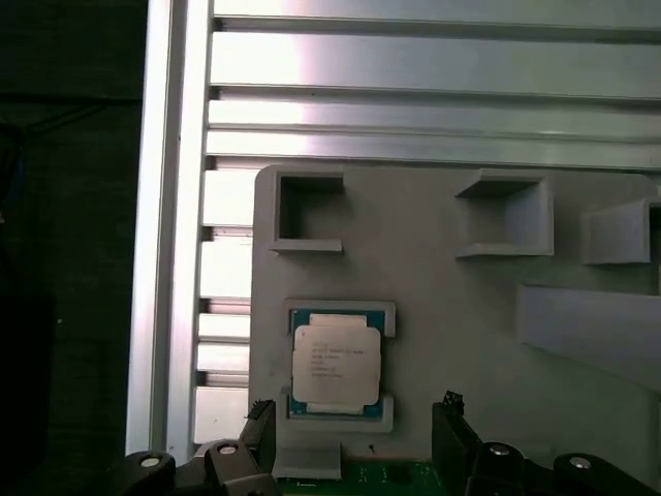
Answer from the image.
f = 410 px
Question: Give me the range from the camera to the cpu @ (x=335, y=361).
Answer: 20.1 cm.

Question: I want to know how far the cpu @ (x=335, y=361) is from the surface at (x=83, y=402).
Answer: 112.1 cm.

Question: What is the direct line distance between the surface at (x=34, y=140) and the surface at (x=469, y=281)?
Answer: 127.2 cm.

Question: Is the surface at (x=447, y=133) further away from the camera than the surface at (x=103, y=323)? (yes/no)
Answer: No.

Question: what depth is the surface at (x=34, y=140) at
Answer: 109.0 cm.

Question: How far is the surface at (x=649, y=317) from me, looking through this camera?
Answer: 12.5 cm.

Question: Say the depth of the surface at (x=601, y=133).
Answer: 22.6 cm.

